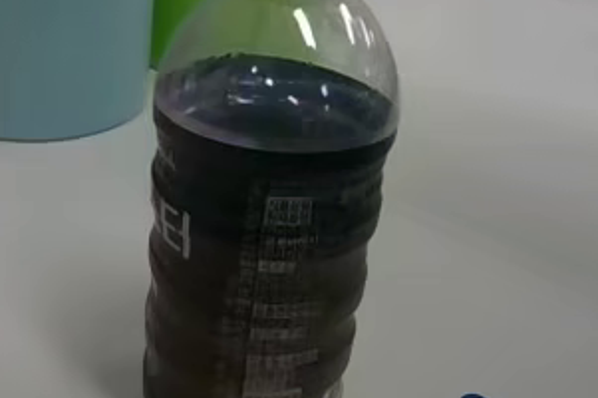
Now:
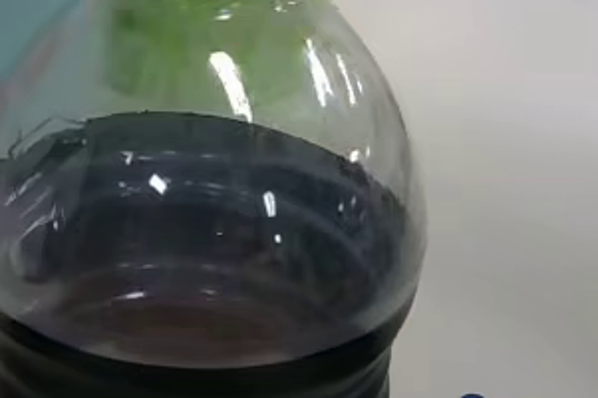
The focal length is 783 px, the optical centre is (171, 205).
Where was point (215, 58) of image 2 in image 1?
[296, 12]
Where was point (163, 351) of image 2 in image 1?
[277, 147]
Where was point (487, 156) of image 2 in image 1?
[454, 122]
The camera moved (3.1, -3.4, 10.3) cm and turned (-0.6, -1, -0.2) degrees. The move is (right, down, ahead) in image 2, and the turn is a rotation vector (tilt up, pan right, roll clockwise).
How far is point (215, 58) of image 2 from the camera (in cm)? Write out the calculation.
In image 1: (296, 12)
Lens distortion: small
Corrected for the turn = (296, 12) rotated by (0.6, 1, 0.2) degrees = (311, 3)
Parallax in x = 311 - 215 = 96 px
Pixels from centre = 311 - 171 = 140 px
Depth = (focal length * move right - pixels from centre * move ahead) / parallax = (783 * 3.1 - 140 * 10.3) / 96 = (2427.3 - 1442) / 96 = 985.3 / 96 = 10.3 cm
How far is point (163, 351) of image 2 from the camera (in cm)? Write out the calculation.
In image 1: (277, 147)
Lens distortion: small
Corrected for the turn = (277, 147) rotated by (0.6, 1, 0.2) degrees = (291, 139)
Parallax in y = 139 - 351 = -212 px
Pixels from centre = 139 - 205 = -66 px
Depth = (focal length * move down - pixels from centre * move ahead) / parallax = (783 * (-3.4) - (-66) * 10.3) / (-212) = (-2662.2 - (-679.8)) / (-212) = -1982.4 / (-212) = 9.4 cm
